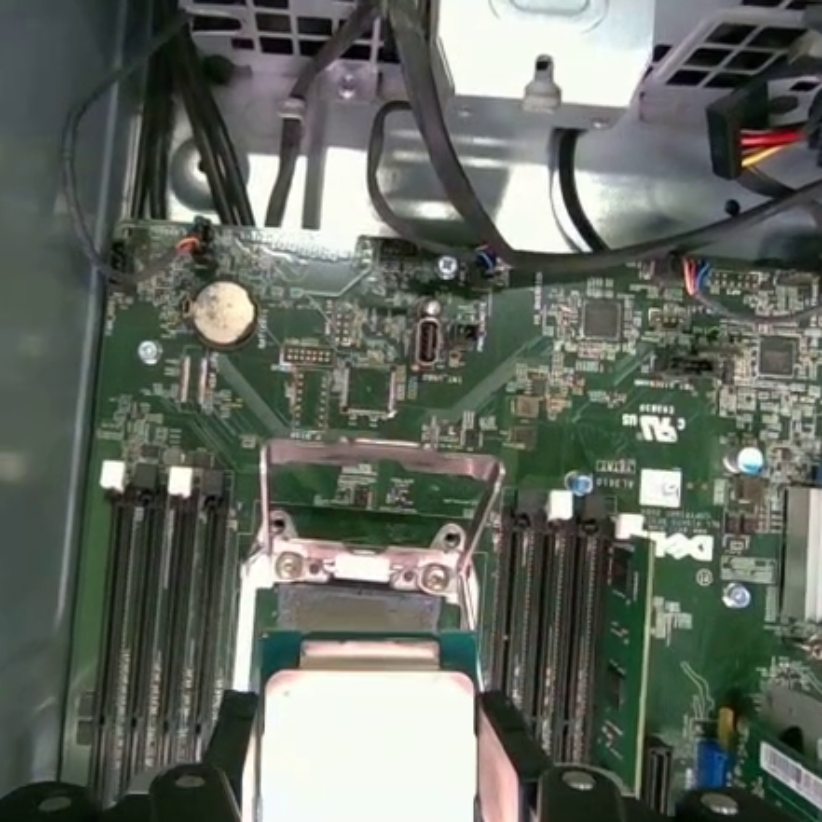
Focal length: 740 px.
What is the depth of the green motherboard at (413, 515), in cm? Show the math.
Physical span ≈ 22.6 cm
Opposite edges: (85, 510), (787, 522)
Span in pixels = √((787 - 85)² + (522 - 510)²) = 702 px
Depth = focal length × physical span / span in pixels = 740 × 22.6 / 702 = 23.8 cm
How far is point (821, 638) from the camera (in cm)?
23.3
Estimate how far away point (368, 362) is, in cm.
24.1
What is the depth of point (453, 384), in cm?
24.0
